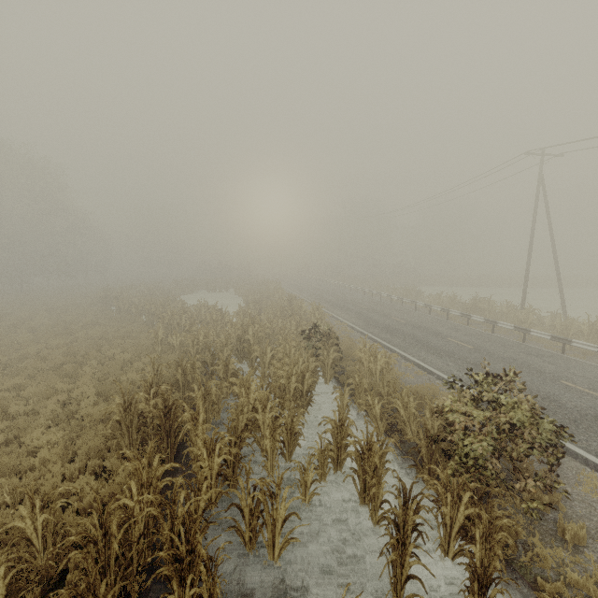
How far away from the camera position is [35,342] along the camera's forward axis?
1599 cm

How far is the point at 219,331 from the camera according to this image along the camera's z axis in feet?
52.0

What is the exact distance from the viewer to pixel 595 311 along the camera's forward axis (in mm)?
28828

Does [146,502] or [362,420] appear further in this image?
[362,420]

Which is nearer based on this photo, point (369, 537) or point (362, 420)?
point (369, 537)

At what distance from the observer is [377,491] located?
18.5 ft

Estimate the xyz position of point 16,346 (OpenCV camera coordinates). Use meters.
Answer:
(-14.95, 2.50, 15.81)

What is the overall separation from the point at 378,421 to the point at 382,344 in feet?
26.6

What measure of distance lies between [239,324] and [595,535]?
1432 cm

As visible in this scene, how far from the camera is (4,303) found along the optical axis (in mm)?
29578

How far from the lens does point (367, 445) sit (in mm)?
6141

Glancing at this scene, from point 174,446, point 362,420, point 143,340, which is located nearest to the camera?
point 174,446

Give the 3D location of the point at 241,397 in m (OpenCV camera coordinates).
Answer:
(-1.62, 2.77, 8.41)

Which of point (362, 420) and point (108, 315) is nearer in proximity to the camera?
point (362, 420)

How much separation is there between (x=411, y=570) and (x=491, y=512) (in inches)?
67.3

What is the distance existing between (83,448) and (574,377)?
1641 cm

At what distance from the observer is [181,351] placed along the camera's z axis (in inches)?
572

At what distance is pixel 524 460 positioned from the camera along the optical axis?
20.1 ft

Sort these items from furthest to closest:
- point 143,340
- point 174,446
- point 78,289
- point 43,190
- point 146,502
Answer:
point 78,289 → point 43,190 → point 143,340 → point 174,446 → point 146,502
